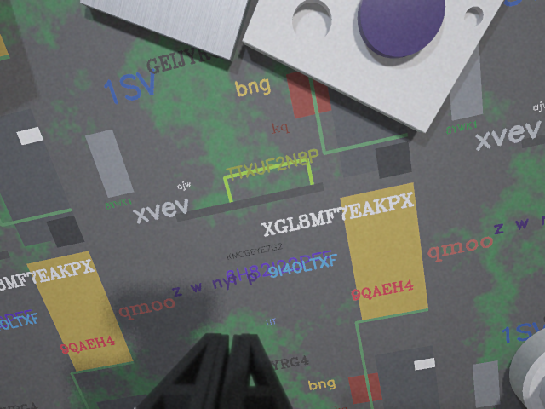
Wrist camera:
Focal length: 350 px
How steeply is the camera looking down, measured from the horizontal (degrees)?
Approximately 73°
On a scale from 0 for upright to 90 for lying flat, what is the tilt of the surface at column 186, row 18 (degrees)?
Approximately 90°
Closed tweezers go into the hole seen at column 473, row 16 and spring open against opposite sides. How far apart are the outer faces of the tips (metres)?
Approximately 0.011 m
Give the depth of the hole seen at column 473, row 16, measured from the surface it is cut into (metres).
Approximately 0.005 m
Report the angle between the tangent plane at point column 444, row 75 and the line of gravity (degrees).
Approximately 90°
